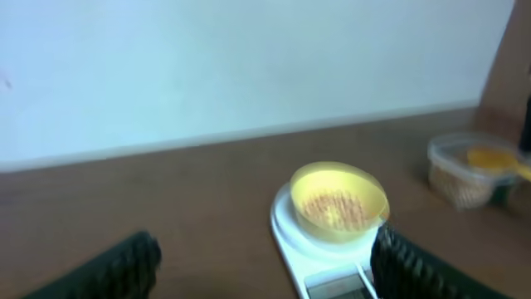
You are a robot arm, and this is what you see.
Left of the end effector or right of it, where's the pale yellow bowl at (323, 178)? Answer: Right.
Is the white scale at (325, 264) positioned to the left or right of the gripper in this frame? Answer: Right.
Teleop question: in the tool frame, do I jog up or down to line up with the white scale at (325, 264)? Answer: Down.
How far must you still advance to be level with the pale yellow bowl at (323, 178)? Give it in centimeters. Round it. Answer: 26cm.
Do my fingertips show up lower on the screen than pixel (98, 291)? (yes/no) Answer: No.
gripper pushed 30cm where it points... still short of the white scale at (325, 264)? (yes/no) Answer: No.
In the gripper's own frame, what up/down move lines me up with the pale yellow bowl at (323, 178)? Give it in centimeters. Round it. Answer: Down: 13cm.
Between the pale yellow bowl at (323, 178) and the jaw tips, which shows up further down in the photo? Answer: The jaw tips.
